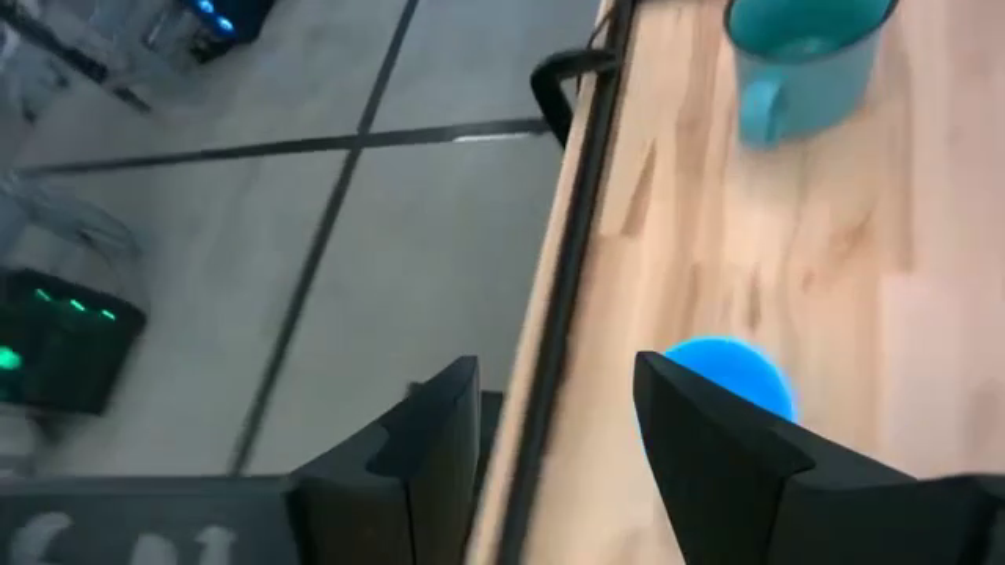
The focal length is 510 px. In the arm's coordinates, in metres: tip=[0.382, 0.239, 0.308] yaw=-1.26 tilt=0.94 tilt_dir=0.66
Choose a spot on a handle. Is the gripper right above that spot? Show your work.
Handle: pixel (762, 93)
Where the gripper would land: (713, 509)
Gap right in the image ≈ 0.099 m
Gap up in the image ≈ 0.274 m
Image right, in the arm's axes = (cos(yaw), sin(yaw)) = (cos(-1.26), sin(-1.26)) = (0.306, -0.952)
Image up, in the arm's axes = (-sin(yaw), cos(yaw)) = (0.952, 0.306)
Move = gap right * image right + gap up * image up = 0.099 * (0.306, -0.952) + 0.274 * (0.952, 0.306) = (0.291, -0.010) m
Target = tip + move = (0.382, 0.239) + (0.291, -0.010) = (0.673, 0.229) m
Distance to move = sqrt(0.291^2 + (-0.010)^2) = 0.291 m
Lined up (within 0.02 m)? 0.291 >= 0.02, so no
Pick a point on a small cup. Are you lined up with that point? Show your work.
Small cup: pixel (724, 360)
Where the gripper would land: (713, 509)
Gap right in the image ≈ 0.030 m
Gap up in the image ≈ 0.077 m
Image right, in the arm's axes = (cos(yaw), sin(yaw)) = (cos(-1.26), sin(-1.26)) = (0.306, -0.952)
Image up, in the arm's axes = (-sin(yaw), cos(yaw)) = (0.952, 0.306)
Move = gap right * image right + gap up * image up = 0.030 * (0.306, -0.952) + 0.077 * (0.952, 0.306) = (0.082, -0.005) m
Target = tip + move = (0.382, 0.239) + (0.082, -0.005) = (0.464, 0.234) m
Distance to move = sqrt(0.082^2 + (-0.005)^2) = 0.082 m
Lined up (within 0.02 m)? 0.082 >= 0.02, so no
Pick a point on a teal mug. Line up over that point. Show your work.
Teal mug: pixel (804, 40)
Where the gripper would land: (713, 509)
Gap right in the image ≈ 0.140 m
Gap up in the image ≈ 0.326 m
Image right, in the arm's axes = (cos(yaw), sin(yaw)) = (cos(-1.26), sin(-1.26)) = (0.306, -0.952)
Image up, in the arm's axes = (-sin(yaw), cos(yaw)) = (0.952, 0.306)
Move = gap right * image right + gap up * image up = 0.140 * (0.306, -0.952) + 0.326 * (0.952, 0.306) = (0.353, -0.034) m
Target = tip + move = (0.382, 0.239) + (0.353, -0.034) = (0.735, 0.205) m
Distance to move = sqrt(0.353^2 + (-0.034)^2) = 0.355 m
Already lined up (within 0.02 m)? 0.355 >= 0.02, so no
